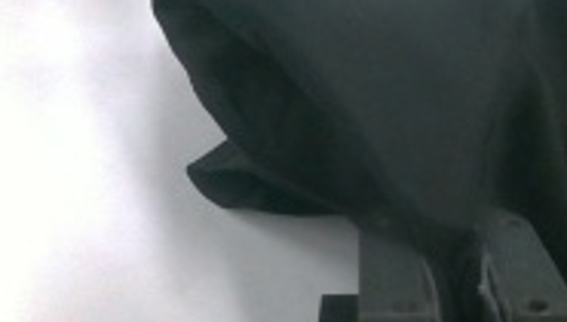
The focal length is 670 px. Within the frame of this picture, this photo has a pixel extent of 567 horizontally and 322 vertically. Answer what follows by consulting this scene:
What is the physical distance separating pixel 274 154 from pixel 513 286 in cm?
6.4

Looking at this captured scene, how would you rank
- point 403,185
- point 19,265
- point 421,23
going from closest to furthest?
point 403,185
point 421,23
point 19,265

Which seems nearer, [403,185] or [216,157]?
[403,185]

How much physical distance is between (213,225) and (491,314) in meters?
0.09

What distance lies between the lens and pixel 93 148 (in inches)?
7.02

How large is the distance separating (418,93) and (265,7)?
0.03m

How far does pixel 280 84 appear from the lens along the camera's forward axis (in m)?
0.13

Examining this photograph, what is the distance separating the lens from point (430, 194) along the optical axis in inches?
4.19

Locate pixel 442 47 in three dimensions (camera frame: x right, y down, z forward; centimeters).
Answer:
(3.3, -2.3, 13.6)

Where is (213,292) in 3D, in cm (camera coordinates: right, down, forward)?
(-1.6, 3.0, 15.3)

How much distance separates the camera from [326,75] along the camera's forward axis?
0.12 metres

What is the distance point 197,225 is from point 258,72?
0.05 metres

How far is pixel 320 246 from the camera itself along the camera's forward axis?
0.16 metres

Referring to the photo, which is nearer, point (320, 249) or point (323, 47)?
point (323, 47)

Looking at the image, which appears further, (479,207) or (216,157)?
(216,157)

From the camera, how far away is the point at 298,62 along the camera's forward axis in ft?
0.39

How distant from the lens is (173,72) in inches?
7.56

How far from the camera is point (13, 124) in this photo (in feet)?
0.61

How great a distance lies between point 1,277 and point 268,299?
61 millimetres

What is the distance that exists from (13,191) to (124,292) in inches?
1.60

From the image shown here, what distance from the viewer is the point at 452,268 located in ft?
0.32

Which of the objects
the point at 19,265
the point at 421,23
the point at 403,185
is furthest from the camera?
the point at 19,265

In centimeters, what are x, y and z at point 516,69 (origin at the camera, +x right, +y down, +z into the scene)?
(5.3, -2.1, 14.9)
